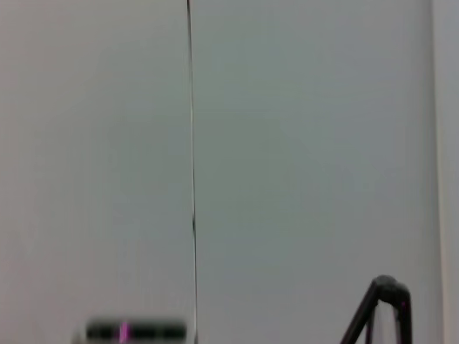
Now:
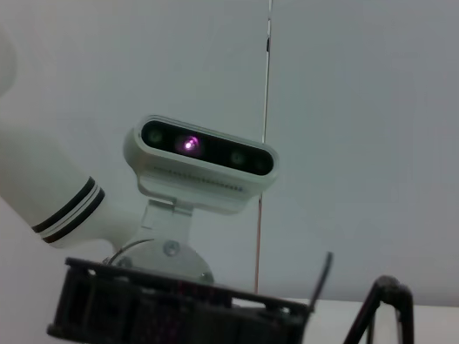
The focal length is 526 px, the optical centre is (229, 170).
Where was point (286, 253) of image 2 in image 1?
out of view
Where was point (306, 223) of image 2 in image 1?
out of view
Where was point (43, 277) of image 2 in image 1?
out of view
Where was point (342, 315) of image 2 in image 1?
out of view
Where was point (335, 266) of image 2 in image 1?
out of view
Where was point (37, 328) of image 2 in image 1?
out of view
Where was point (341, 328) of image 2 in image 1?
out of view
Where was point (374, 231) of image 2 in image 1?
out of view
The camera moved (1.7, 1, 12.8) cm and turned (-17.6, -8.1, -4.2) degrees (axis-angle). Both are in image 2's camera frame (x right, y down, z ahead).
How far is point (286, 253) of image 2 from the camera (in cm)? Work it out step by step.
Match in image 1: out of view, so can't triangulate
Depth by eye ≈ 76.1 cm
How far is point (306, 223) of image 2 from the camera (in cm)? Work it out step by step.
Match in image 1: out of view, so can't triangulate
Depth by eye ≈ 75.1 cm
